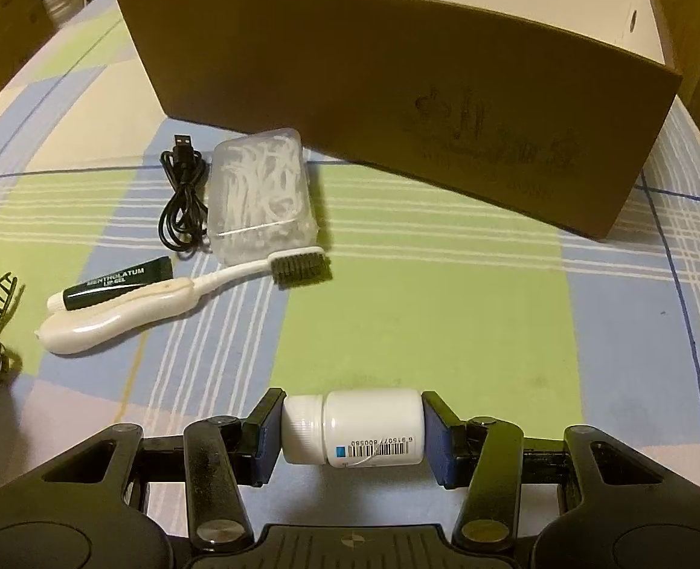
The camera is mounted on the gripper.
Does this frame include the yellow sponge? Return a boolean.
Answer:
False
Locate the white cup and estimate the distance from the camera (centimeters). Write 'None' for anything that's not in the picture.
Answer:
None
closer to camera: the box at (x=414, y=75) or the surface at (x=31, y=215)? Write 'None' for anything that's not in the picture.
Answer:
The box at (x=414, y=75).
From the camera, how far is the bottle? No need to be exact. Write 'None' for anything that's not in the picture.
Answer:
12 centimetres.
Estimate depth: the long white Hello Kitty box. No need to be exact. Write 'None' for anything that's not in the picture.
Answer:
None
